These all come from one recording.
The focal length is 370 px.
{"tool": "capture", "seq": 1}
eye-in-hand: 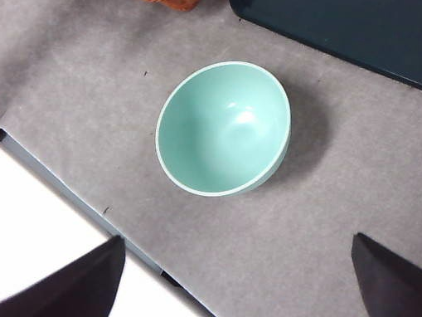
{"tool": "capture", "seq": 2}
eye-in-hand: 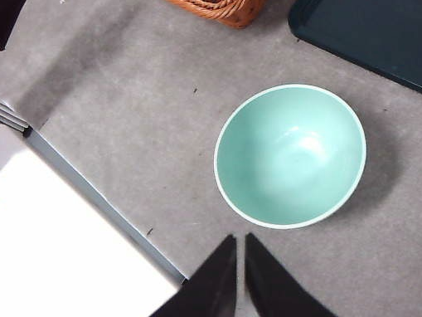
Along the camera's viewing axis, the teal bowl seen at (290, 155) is 34.0 cm out.
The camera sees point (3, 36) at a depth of 39.1 cm.
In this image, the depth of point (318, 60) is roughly 36.6 cm.
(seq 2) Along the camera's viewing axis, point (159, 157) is 40.3 cm out.
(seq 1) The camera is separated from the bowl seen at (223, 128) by 36.5 cm.
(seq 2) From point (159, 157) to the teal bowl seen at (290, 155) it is 14.2 cm.
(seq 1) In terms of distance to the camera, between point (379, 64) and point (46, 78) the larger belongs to point (46, 78).
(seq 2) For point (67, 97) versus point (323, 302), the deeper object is point (67, 97).
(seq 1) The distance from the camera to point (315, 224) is 30.7 cm.
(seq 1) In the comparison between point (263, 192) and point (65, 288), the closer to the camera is point (65, 288).
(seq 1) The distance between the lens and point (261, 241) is 32.2 cm.
